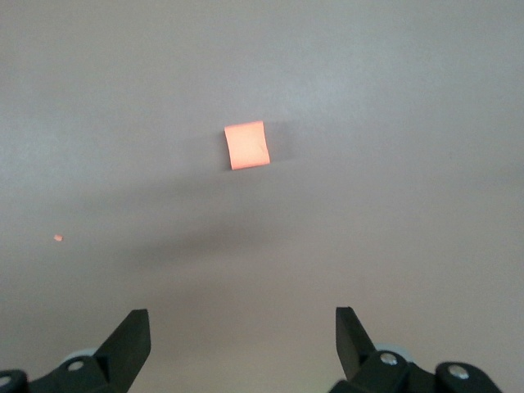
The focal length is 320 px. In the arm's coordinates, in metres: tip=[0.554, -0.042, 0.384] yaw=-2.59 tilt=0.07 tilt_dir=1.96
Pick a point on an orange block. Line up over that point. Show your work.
Orange block: pixel (246, 145)
Going straight down, the gripper lands at: (258, 190)
Error right in the image: about -0.015 m
Error up in the image: about 0.077 m
Image right, in the arm's axes = (cos(yaw), sin(yaw)) = (cos(-2.59), sin(-2.59)) = (-0.852, -0.524)
Image up, in the arm's axes = (-sin(yaw), cos(yaw)) = (0.524, -0.852)
Move = error right * image right + error up * image up = -0.015 * (-0.852, -0.524) + 0.077 * (0.524, -0.852) = (0.053, -0.058) m
Goal = tip + move = (0.554, -0.042) + (0.053, -0.058) = (0.607, -0.100) m
Distance to move = sqrt(0.053^2 + (-0.058)^2) = 0.079 m
Lined up before moving (within 0.02 m)? 0.079 >= 0.02, so no
